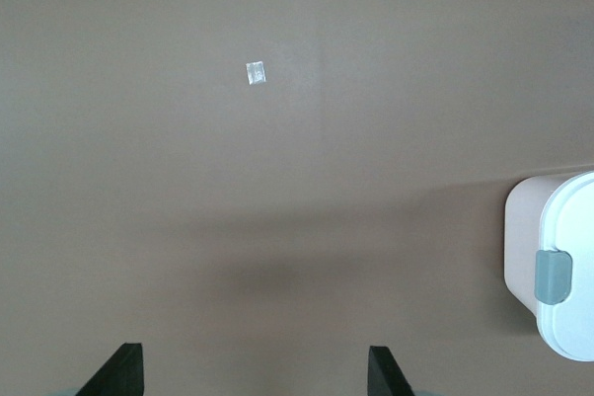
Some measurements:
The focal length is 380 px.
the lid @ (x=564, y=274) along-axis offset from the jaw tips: 28.1 cm
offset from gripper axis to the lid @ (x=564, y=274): 34.5 cm right, then 3.8 cm down
